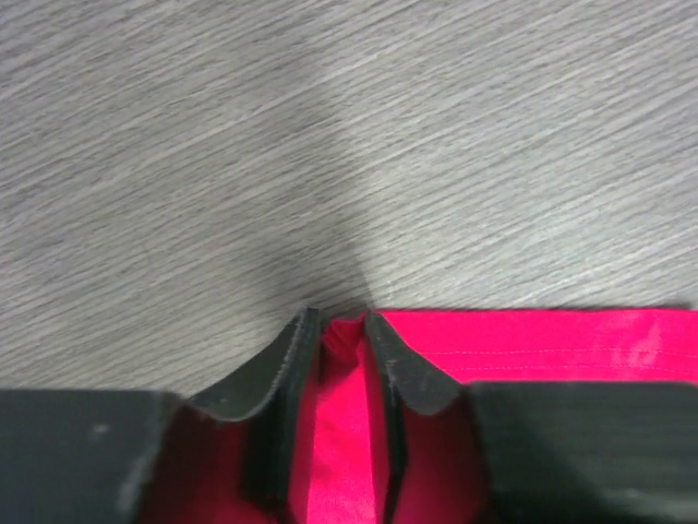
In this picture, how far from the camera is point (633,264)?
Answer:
15.5 cm.
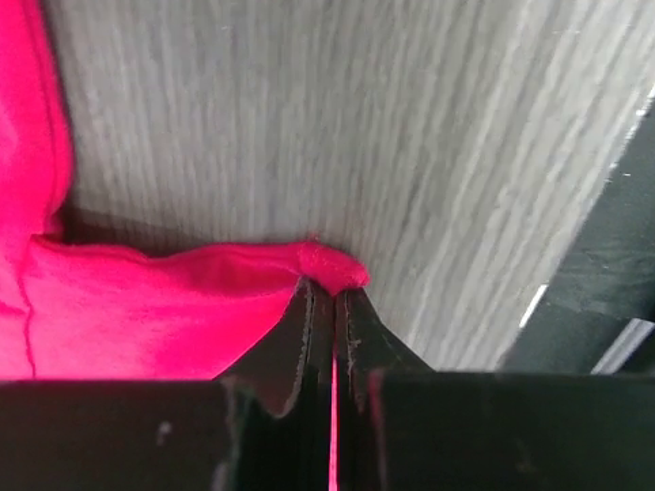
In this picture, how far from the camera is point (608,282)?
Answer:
15.1 cm.
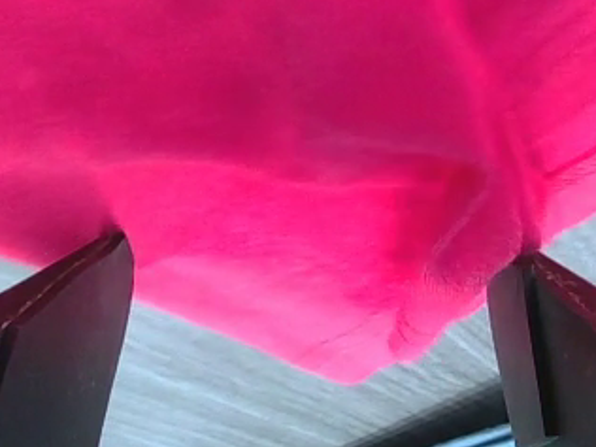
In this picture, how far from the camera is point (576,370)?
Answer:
10.0 cm.
